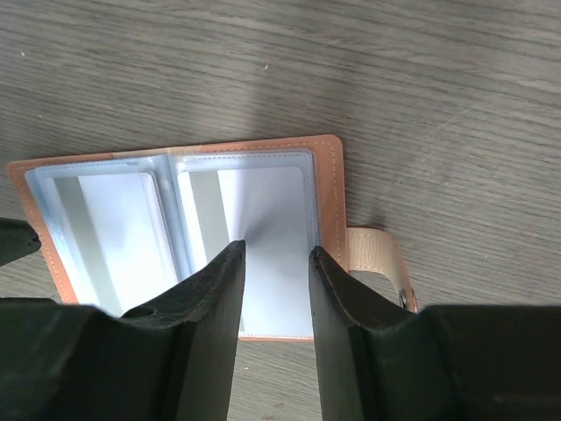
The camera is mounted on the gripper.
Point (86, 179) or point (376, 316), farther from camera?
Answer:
point (86, 179)
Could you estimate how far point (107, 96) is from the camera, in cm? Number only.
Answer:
14.6
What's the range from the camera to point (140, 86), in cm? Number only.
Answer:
14.1
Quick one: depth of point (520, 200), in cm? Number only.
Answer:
13.2
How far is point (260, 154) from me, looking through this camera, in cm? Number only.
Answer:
14.1
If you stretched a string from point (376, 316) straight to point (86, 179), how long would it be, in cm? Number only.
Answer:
14.7
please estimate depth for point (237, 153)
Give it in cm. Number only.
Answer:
14.3
